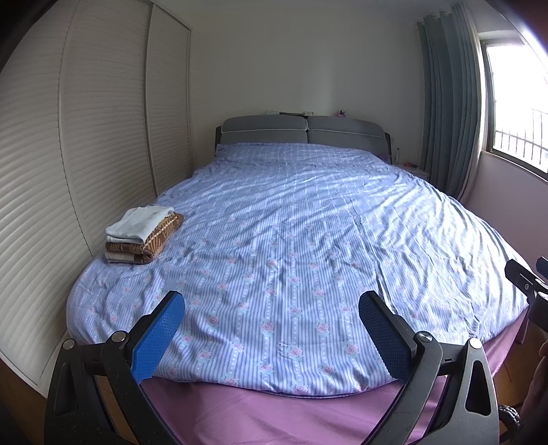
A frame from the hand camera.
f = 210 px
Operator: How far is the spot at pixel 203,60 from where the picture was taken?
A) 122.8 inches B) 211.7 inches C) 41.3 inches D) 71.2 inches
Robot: D
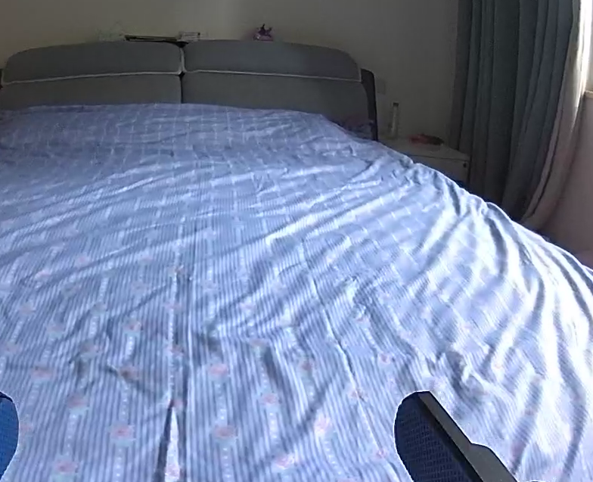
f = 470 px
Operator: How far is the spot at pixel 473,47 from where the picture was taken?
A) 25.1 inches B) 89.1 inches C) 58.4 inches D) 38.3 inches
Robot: B
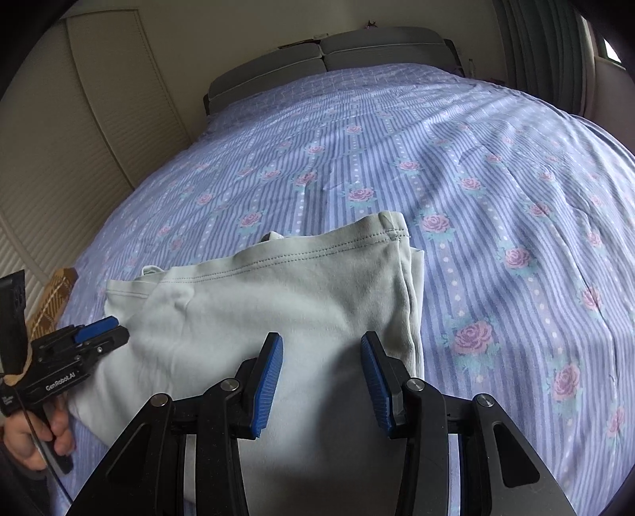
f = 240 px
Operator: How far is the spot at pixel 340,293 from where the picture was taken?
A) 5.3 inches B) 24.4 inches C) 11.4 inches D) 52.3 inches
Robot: A
